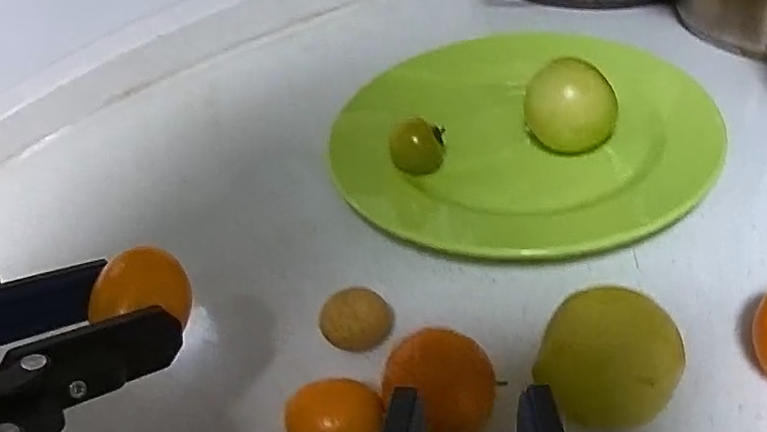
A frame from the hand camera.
From the viewpoint of the camera, is the small green tomato @ (418, 145) to the right or left of the pale green pear-like fruit @ (610, 358)?
a) left b) right
a)
Imagine someone sliding the green plate @ (685, 202) over to the small green tomato @ (418, 145). Right or left, in the image?
a) left b) right
a)
On the image's horizontal axis, does the small green tomato @ (418, 145) fall left or right of the green apple?
a) right b) left
b)
Is the green plate @ (685, 202) farther from the camera or closer to it than the pale green pear-like fruit @ (610, 358)?
a) farther b) closer
a)
Is the green apple farther from the camera than the pale green pear-like fruit @ (610, 358)? Pick farther if so, closer if not.
a) closer b) farther
b)
From what you can see on screen, is the green plate @ (685, 202) up or down from the green apple?
a) up b) down
b)
